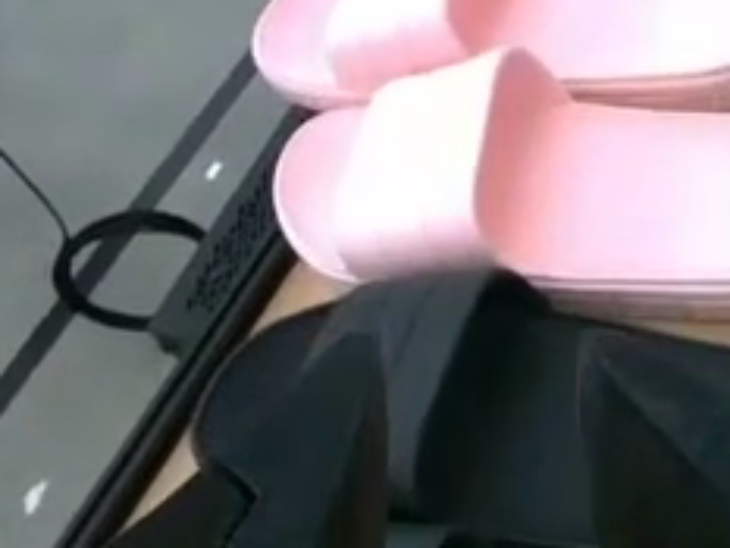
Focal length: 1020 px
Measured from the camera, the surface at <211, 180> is 205.3 cm away.
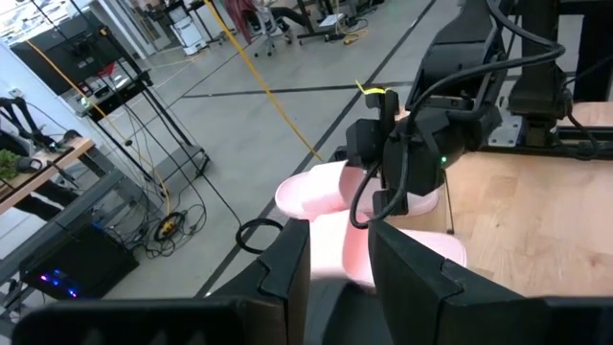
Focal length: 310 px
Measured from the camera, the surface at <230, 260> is 195.0 cm away.
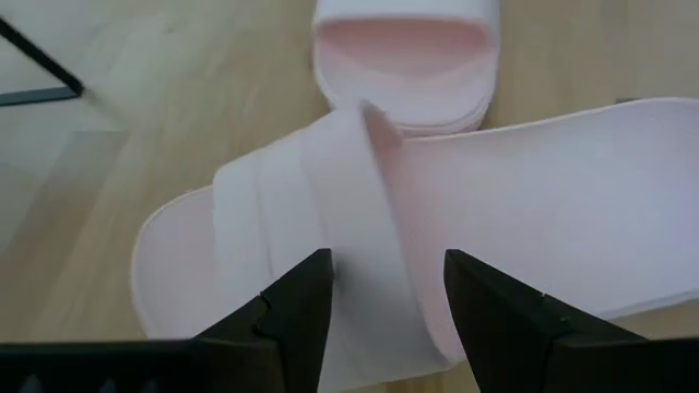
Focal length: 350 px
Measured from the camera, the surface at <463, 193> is 14.1 cm away.
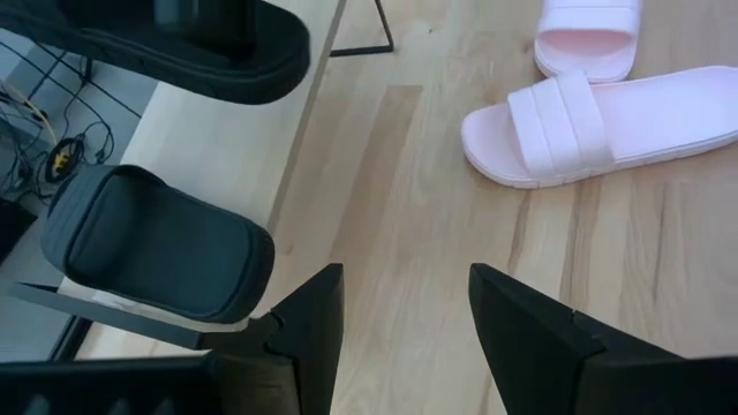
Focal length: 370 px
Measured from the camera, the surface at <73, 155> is 208.9 cm away.
